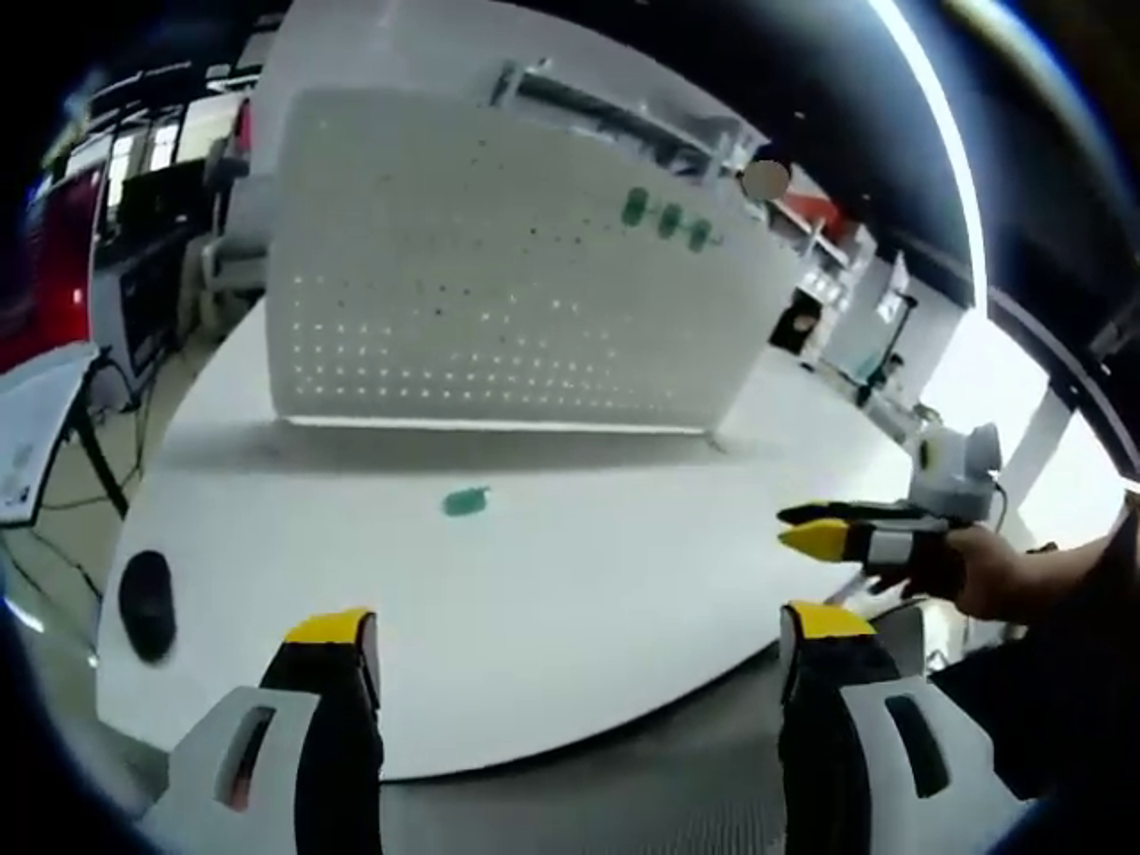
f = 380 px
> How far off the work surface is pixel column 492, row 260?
Its height is 22 cm.
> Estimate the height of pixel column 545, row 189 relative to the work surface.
It's 30 cm up.
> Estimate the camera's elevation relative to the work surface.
The camera is at 30 cm.
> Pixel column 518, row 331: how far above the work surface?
It's 14 cm up.
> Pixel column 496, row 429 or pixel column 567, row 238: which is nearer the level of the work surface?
It's pixel column 496, row 429.
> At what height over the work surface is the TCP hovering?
The drop is 19 cm.
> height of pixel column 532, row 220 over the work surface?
It's 27 cm up.
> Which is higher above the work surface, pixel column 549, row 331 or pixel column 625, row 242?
Pixel column 625, row 242 is higher.
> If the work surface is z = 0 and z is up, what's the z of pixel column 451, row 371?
It's 8 cm up.
